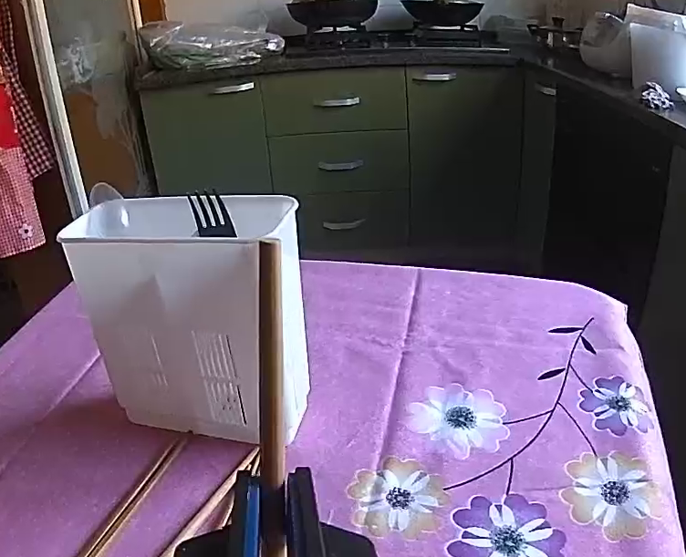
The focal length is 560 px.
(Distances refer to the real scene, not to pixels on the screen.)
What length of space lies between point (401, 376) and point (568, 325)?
0.17m

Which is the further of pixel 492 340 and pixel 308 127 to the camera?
pixel 308 127

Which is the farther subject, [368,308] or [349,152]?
[349,152]

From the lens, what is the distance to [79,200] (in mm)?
1279

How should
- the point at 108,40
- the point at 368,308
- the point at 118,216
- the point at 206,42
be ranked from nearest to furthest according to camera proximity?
the point at 118,216
the point at 368,308
the point at 108,40
the point at 206,42

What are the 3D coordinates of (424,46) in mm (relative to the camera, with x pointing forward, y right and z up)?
(1795, 294, 795)

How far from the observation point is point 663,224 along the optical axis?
3.338 ft

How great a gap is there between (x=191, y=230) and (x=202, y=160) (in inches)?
62.52

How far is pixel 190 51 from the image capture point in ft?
5.64

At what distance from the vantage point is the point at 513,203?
1.95m

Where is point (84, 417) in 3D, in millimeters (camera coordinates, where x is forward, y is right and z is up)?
(395, -201, -106)

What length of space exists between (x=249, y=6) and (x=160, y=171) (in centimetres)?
79.1

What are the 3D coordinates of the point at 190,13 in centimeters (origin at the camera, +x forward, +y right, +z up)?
(204.6, -57.4, 109.7)

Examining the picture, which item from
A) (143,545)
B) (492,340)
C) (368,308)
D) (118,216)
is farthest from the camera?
(368,308)

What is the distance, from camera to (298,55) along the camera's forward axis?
1774 millimetres

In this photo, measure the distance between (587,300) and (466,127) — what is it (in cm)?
142.0

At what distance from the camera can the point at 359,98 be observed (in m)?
1.77

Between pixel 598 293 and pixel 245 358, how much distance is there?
37.6 cm

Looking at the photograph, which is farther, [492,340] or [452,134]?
[452,134]

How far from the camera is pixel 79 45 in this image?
133.7 cm

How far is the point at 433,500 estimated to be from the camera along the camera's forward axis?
321 mm

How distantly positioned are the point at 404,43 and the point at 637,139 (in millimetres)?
984

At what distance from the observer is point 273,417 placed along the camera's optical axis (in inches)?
5.12
